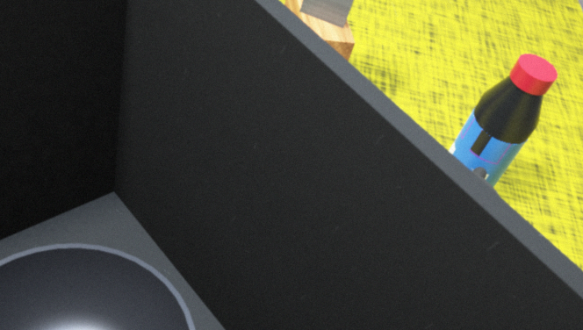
What distance separates the point at 76,232 from the camera, in centimeters?
I'd estimate 42.6 cm.
Estimate the distance that separates the point at 575,199 and the point at 132,107. Answer in centimeters.
That's roughly 40.3 cm.
At what distance from the camera does the point at 492,182 appear, in centimeters?
That's 50.8 cm.
Estimate depth: the bottle at 505,118. Answer in centimeters.
That's 46.2 cm.
How far away does the point at 132,107 sit from the point where this was shot, in centimeters?
I'd estimate 38.6 cm.
How far away from the viewer does the point at 280,92 sit, in centimeters?
I'd say 27.6 cm.
Quick one: depth of the point at 575,199, in centimeters?
Approximately 57.5 cm.
How far into the scene is the point at 295,194, counting from the camera, in centimeters?
Approximately 29.5 cm.
